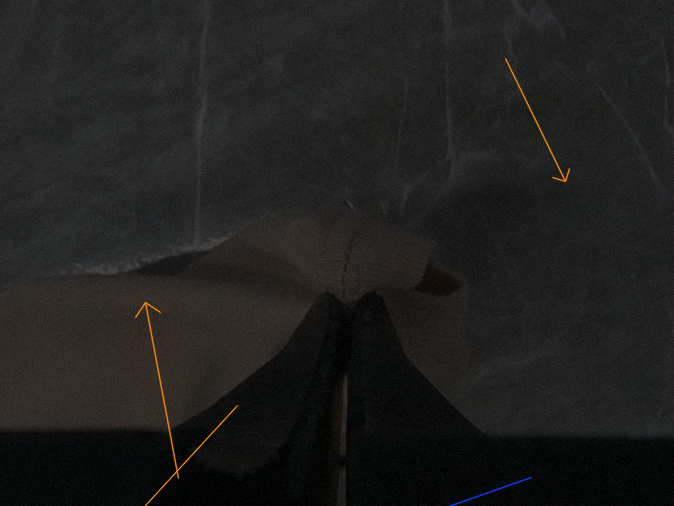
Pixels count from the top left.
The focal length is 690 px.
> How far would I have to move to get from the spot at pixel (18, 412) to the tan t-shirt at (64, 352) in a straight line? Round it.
Roughly 4 centimetres.
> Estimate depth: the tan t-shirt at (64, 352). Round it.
Roughly 31 centimetres.
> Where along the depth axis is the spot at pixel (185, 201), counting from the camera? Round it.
Roughly 33 centimetres.
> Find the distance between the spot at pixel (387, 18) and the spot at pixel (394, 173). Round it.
Roughly 7 centimetres.
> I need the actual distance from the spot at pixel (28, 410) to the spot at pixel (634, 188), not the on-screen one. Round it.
Roughly 29 centimetres.
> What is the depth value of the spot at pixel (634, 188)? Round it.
Roughly 29 centimetres.
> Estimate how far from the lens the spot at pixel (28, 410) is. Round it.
Roughly 32 centimetres.
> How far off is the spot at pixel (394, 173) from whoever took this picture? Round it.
Roughly 31 centimetres.
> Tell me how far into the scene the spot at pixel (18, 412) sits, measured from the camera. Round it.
Roughly 33 centimetres.
